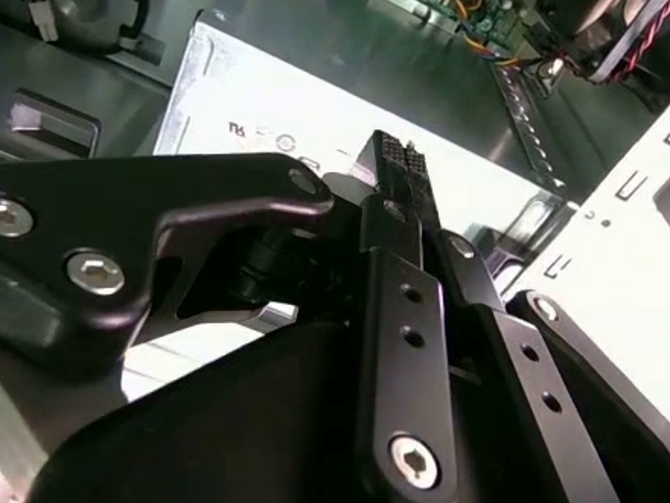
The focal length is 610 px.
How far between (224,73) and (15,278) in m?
0.141

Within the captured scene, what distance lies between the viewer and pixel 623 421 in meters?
0.103

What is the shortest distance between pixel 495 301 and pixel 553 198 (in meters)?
0.109

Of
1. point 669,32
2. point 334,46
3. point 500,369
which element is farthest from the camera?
point 334,46

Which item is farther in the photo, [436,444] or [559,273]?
[559,273]

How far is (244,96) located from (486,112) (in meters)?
0.107

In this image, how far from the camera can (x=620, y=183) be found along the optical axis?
7.68 inches

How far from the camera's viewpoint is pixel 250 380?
0.261 feet

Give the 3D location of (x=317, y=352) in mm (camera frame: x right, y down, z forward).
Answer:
(-3, 15, 90)

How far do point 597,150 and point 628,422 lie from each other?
0.524 ft

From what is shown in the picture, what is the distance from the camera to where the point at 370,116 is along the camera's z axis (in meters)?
0.205

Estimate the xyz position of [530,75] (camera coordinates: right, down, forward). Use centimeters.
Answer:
(10.6, -9.5, 33.0)

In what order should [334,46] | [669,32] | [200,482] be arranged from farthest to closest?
[334,46] > [669,32] > [200,482]

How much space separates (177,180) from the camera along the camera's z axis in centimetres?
10.1

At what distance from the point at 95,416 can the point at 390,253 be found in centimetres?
5.8

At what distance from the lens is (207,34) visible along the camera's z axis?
0.192 metres

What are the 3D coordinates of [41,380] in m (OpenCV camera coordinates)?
(-0.037, 0.016, 0.075)

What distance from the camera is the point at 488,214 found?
0.223 meters

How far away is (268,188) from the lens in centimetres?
11.3

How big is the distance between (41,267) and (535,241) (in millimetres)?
185

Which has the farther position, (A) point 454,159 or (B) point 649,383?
(B) point 649,383

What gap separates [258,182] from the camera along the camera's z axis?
112mm

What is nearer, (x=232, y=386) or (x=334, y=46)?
(x=232, y=386)
